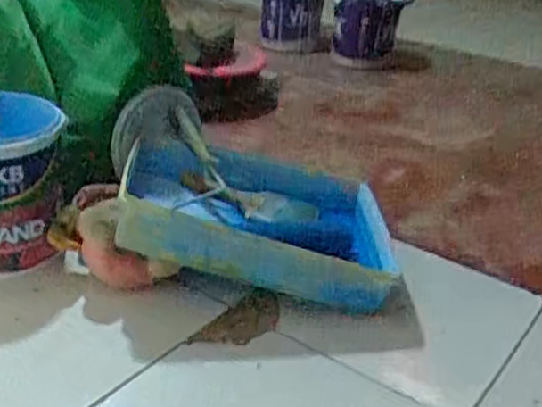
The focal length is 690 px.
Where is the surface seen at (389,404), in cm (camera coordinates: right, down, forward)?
(12.8, 21.9, 75.7)

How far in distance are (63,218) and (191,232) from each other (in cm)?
19.9

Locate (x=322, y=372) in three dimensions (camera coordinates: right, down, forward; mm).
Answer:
(56, 186, 764)

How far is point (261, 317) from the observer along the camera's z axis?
0.844 meters

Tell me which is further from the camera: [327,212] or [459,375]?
[327,212]

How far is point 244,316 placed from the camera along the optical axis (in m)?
0.833

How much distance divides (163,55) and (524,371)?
663 millimetres

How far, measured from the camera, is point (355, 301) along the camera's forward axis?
85.6 centimetres

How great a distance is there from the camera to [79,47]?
1.059 meters

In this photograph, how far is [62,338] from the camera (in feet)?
2.562

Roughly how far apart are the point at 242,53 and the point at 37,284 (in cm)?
112.8

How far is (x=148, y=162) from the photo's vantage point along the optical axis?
1001 mm

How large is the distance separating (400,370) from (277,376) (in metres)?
0.147

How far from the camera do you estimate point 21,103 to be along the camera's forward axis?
0.911m

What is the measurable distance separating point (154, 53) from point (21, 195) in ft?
1.032

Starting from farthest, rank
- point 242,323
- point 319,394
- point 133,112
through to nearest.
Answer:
1. point 133,112
2. point 242,323
3. point 319,394

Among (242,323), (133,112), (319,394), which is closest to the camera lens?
(319,394)

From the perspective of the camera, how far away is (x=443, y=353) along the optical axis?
86.2 cm

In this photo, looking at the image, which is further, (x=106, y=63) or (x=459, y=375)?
(x=106, y=63)

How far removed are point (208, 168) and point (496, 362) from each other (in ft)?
1.533

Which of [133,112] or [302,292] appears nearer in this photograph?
[302,292]

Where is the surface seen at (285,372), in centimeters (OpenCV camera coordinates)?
(1.6, 18.7, 76.4)

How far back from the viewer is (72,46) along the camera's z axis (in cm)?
106.9
